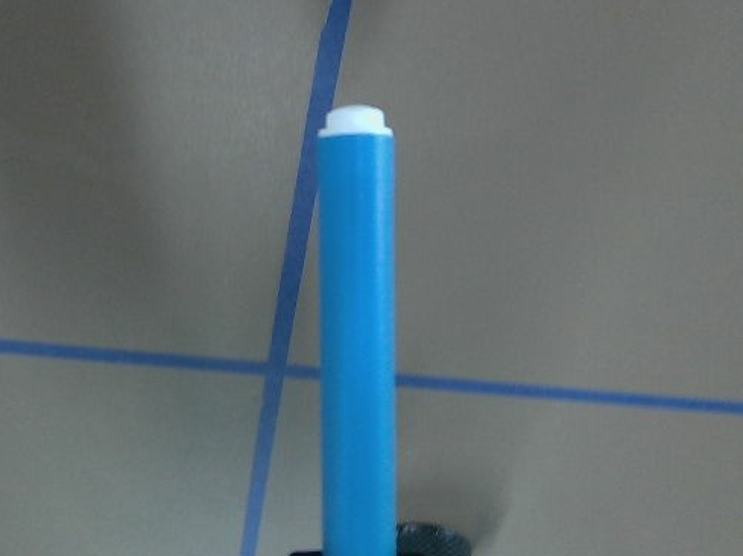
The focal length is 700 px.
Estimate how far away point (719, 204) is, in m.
0.324
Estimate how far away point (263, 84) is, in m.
0.288
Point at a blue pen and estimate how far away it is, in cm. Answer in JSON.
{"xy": [354, 145], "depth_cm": 13.3}
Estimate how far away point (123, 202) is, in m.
0.316
